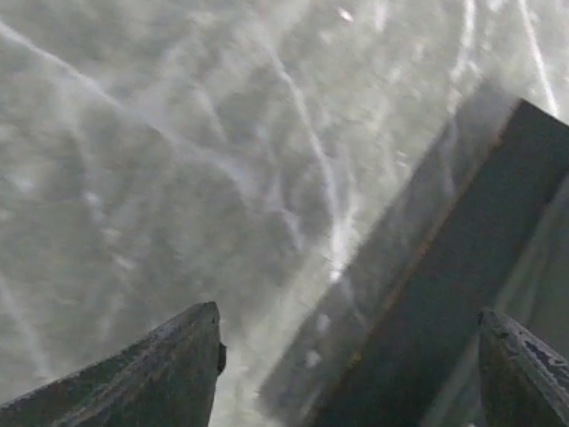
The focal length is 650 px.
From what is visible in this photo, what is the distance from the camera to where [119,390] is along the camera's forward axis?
0.10 meters

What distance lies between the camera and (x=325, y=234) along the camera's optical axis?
18.5 centimetres

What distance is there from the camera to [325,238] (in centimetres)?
18.5

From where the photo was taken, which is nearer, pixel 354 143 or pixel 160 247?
pixel 160 247

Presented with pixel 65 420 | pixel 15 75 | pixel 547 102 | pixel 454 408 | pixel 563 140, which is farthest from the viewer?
pixel 547 102

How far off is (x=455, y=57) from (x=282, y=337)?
10.5 cm

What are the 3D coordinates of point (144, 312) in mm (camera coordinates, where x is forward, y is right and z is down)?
(162, -33, 24)

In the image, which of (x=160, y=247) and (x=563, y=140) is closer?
(x=160, y=247)

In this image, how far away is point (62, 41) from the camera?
5.97 inches

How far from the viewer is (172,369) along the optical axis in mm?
121

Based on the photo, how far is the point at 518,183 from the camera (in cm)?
18.8

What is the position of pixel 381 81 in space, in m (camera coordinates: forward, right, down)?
(0.192, 0.029, -0.039)

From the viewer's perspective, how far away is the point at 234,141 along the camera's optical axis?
0.562 ft

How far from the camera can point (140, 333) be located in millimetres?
161

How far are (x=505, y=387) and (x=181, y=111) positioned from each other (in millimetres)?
100

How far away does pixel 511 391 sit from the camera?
0.365 ft

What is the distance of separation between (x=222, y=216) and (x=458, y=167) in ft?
0.27

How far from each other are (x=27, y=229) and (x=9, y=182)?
1.1 centimetres

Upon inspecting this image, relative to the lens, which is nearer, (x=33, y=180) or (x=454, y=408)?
(x=33, y=180)

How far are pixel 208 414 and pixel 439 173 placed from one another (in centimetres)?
10.6

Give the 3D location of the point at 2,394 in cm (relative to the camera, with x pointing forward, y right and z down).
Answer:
(14.8, -6.1, 4.0)

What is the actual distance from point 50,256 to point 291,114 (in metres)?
0.07

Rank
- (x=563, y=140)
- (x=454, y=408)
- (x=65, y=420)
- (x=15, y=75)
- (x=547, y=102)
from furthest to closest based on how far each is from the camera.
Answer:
1. (x=547, y=102)
2. (x=563, y=140)
3. (x=454, y=408)
4. (x=15, y=75)
5. (x=65, y=420)
